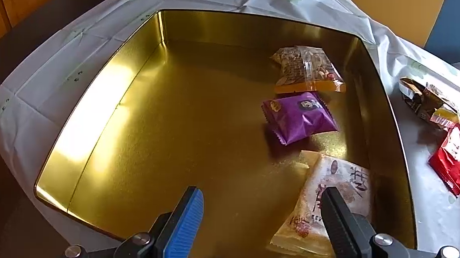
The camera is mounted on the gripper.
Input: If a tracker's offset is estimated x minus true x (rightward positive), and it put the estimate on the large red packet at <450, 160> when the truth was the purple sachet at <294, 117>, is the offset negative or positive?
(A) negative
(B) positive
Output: B
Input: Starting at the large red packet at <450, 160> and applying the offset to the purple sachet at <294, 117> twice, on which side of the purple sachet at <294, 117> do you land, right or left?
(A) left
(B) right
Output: A
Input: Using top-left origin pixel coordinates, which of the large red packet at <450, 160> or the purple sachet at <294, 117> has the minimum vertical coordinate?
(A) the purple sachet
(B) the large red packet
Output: A
